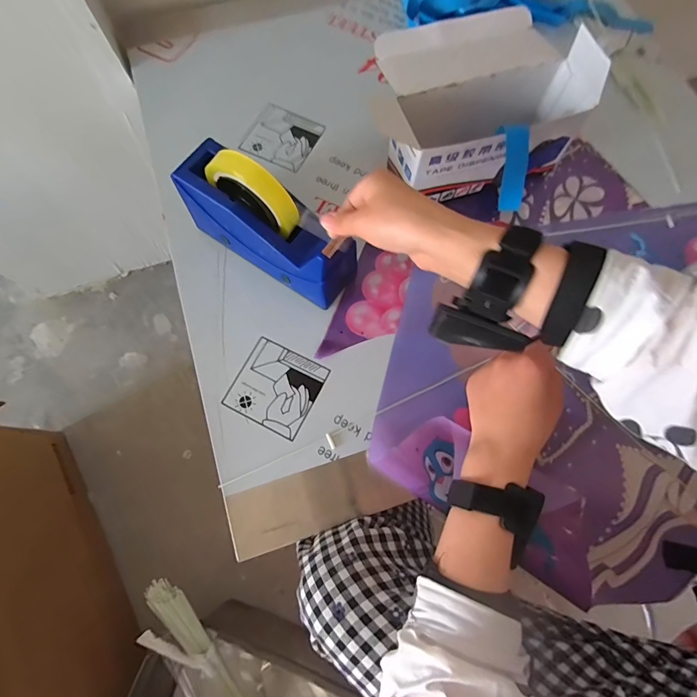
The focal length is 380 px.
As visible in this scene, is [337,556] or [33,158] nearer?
[337,556]

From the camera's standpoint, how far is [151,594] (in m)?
0.533

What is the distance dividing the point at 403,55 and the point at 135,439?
2.902ft

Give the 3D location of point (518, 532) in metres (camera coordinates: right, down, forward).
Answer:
(0.132, 0.143, 0.292)

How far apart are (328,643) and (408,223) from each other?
330 millimetres

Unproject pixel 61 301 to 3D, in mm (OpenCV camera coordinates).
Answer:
(-711, -115, 932)

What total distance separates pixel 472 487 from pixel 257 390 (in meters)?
0.246

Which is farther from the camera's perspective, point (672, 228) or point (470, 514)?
point (672, 228)

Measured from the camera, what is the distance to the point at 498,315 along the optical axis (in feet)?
0.917

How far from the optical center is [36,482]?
662 mm

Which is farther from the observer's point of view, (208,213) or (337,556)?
(208,213)

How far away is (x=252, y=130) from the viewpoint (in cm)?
52.9

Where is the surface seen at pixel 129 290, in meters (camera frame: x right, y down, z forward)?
(-0.554, -0.147, 0.952)

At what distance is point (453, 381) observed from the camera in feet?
1.415

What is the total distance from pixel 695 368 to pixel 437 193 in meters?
0.343

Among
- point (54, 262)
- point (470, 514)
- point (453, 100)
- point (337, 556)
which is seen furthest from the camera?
point (54, 262)

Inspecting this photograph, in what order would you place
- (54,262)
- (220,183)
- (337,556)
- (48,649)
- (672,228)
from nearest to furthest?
(337,556) → (220,183) → (672,228) → (48,649) → (54,262)

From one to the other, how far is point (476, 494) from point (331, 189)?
40.8cm

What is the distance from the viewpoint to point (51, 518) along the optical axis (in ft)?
2.146

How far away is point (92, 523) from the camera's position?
762mm

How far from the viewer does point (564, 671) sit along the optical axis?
0.306 meters

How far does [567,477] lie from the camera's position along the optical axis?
412 mm

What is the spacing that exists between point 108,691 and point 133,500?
32.4cm
